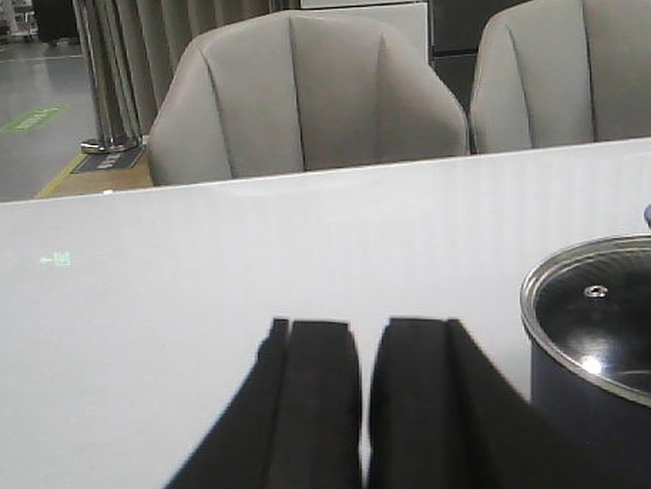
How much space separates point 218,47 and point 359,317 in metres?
0.688

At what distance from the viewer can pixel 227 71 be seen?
1085 mm

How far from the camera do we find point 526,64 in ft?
3.667

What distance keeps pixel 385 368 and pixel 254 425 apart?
0.077 ft

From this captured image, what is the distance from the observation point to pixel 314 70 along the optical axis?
112.1 centimetres

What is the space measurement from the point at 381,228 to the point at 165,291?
215 millimetres

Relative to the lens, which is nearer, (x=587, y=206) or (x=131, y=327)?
(x=131, y=327)

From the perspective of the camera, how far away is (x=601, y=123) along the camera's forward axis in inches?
45.47

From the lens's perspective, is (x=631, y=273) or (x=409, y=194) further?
(x=409, y=194)

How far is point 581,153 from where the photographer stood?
33.45 inches

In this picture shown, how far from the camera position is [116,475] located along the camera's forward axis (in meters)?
0.401

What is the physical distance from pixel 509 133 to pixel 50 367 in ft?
2.620

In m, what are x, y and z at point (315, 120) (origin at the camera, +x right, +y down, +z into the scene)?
(-0.016, -0.202, 1.130)

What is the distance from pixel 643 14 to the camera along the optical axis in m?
1.118

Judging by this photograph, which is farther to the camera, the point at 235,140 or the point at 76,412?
the point at 235,140

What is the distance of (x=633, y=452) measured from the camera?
29.0 cm

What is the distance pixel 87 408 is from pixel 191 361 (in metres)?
0.072

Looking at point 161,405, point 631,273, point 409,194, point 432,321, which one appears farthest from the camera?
point 409,194

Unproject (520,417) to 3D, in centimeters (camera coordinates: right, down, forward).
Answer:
(2.4, 2.1, 8.6)

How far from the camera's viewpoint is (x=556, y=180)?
77.2cm

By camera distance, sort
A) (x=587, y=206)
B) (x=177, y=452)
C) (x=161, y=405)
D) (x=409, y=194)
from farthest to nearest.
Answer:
(x=409, y=194) → (x=587, y=206) → (x=161, y=405) → (x=177, y=452)

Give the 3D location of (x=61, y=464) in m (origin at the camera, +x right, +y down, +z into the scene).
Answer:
(-0.148, 0.123, 0.414)

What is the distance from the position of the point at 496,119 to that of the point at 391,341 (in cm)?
101.4
